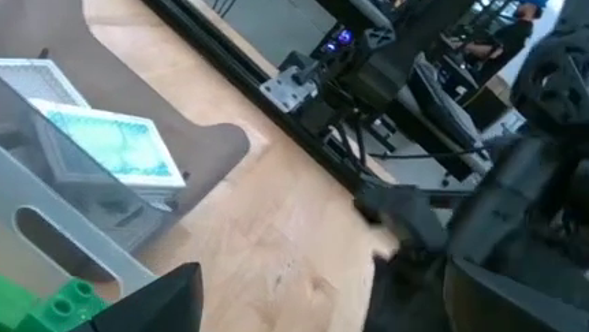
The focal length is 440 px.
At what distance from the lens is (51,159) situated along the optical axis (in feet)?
0.72

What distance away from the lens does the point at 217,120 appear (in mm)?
496

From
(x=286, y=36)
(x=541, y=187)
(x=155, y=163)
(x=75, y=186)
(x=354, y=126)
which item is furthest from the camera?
(x=286, y=36)

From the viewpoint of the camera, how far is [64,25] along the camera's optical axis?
33.4cm

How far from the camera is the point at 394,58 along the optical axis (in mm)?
541

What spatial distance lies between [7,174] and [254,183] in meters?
0.29

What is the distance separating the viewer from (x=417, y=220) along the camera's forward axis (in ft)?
0.80

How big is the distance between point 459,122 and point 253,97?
57.3 centimetres

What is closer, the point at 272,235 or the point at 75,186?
the point at 75,186

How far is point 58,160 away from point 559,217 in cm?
28.0

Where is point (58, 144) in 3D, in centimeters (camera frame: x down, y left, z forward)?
(-1.1, 11.5, 21.2)

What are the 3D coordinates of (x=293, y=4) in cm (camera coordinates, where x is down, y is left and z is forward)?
(-123.6, 1.5, 350.6)

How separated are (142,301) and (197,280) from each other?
2.0 centimetres

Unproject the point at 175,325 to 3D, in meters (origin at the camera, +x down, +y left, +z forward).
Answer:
(0.031, 0.023, 0.083)

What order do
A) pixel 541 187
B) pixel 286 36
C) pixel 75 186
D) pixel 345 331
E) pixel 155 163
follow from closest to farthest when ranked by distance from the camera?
1. pixel 75 186
2. pixel 541 187
3. pixel 155 163
4. pixel 345 331
5. pixel 286 36

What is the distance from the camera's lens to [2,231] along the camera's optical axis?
0.19 m

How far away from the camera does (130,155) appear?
11.60 inches

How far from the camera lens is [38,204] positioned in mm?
182

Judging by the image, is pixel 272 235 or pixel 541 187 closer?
pixel 541 187

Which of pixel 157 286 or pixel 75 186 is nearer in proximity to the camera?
pixel 157 286

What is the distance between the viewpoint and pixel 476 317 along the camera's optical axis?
3.58 inches

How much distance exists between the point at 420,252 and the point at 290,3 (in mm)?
3498

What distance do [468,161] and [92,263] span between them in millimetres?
914
